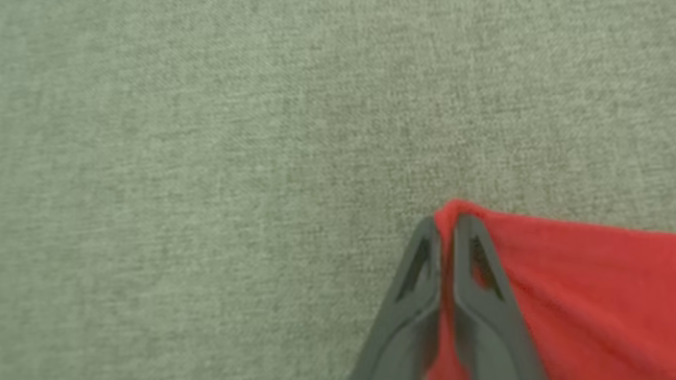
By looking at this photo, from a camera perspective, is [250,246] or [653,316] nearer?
[653,316]

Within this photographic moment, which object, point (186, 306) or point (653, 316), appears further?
point (186, 306)

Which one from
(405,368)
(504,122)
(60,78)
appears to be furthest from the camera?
(60,78)

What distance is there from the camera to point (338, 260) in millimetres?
97

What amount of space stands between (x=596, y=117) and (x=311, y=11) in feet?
0.235

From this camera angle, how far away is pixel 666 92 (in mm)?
85

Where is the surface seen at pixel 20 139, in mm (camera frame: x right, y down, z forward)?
(-77, -13, 133)

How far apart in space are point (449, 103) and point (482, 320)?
0.160 ft

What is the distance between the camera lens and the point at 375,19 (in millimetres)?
111

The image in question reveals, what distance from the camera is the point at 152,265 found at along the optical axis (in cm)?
11.0

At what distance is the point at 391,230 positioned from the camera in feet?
0.312

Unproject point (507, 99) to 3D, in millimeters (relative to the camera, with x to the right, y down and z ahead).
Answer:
(36, -20, 95)

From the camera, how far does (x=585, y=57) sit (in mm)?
92

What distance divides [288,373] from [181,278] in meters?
0.031

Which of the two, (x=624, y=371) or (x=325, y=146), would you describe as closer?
(x=624, y=371)

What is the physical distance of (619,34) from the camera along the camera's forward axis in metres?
0.092

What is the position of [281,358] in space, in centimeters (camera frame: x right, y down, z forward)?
(-1.0, 3.2, 9.5)

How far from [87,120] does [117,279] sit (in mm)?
42

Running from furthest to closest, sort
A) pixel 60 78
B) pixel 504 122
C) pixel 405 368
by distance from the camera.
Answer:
1. pixel 60 78
2. pixel 504 122
3. pixel 405 368

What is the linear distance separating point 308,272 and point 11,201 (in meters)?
0.078

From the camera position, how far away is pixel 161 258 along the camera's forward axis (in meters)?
0.110

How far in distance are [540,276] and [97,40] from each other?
125mm

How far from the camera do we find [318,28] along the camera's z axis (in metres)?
0.115
